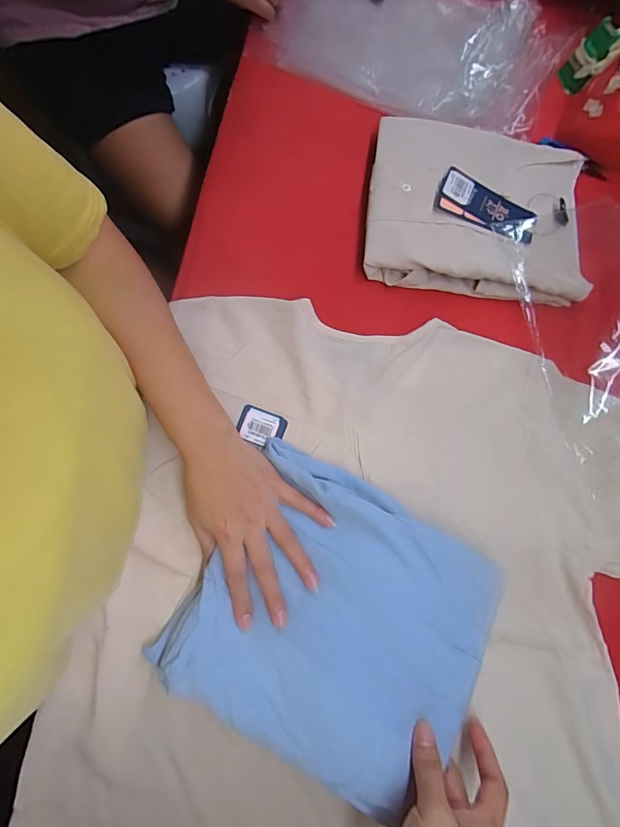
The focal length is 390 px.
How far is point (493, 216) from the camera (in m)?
0.45
